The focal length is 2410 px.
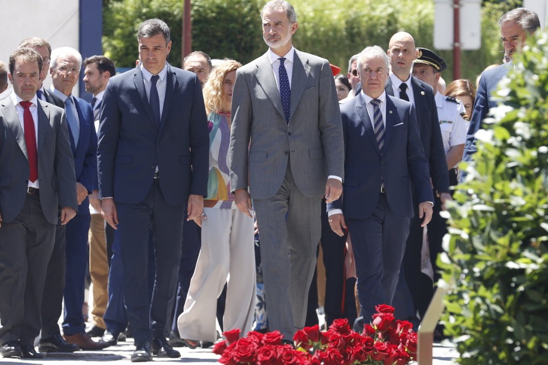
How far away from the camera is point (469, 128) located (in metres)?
16.9

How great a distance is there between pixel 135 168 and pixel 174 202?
16.7 inches

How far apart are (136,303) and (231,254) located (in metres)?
2.07

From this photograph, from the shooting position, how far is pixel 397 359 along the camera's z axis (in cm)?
1327

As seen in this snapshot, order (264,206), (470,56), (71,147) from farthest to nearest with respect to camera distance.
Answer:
1. (470,56)
2. (71,147)
3. (264,206)

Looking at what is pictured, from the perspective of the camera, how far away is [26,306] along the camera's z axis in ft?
61.5

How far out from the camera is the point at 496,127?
29.2ft

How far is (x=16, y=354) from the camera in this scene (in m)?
18.2

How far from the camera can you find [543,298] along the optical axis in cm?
838

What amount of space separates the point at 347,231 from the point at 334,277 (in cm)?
46

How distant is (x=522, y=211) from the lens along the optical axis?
8.41m

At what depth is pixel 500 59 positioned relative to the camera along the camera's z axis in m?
66.1

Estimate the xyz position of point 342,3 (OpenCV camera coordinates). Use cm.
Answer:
(183, -478, 6407)

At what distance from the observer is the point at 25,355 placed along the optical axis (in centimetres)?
1849

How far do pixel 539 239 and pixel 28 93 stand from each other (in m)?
11.0

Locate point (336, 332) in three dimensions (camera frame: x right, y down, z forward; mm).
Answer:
(347, 830, 13262)

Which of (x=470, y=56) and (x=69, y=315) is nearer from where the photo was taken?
(x=69, y=315)

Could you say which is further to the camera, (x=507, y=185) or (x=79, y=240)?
(x=79, y=240)

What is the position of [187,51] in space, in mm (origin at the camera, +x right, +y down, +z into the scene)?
(-1609, -2448, 44983)

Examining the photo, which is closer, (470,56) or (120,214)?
(120,214)

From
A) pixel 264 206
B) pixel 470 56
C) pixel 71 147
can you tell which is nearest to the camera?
pixel 264 206

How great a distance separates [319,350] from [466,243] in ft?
13.1

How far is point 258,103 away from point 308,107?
35 centimetres
